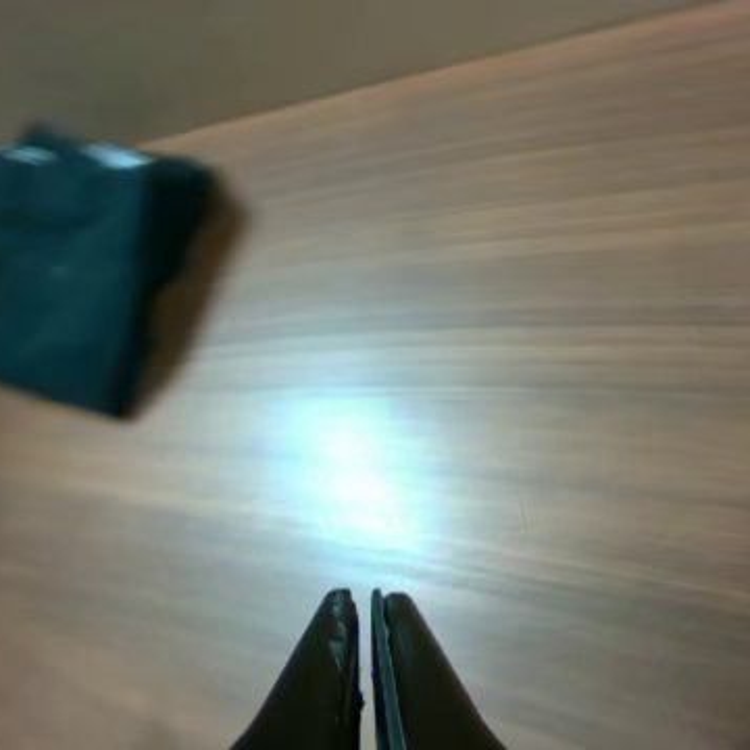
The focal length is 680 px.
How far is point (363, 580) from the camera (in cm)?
44.2
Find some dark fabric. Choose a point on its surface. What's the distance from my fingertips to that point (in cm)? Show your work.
Where the fingertips would meet: pixel (376, 621), depth ~ 9.5 cm
Dark fabric: pixel (78, 219), depth ~ 61.4 cm
Forward = object depth - fingertip depth = 61.4 - 9.5 = 51.9 cm
Right of the fingertips ~ -27.4 cm
Down from the fingertips ~ -17.5 cm
Distance = sqrt(forward**2 + right**2 + down**2) = sqrt(51.9**2 + (-27.4)**2 + (-17.5)**2) = 61.2 cm
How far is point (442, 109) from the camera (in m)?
0.537
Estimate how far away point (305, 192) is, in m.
0.587
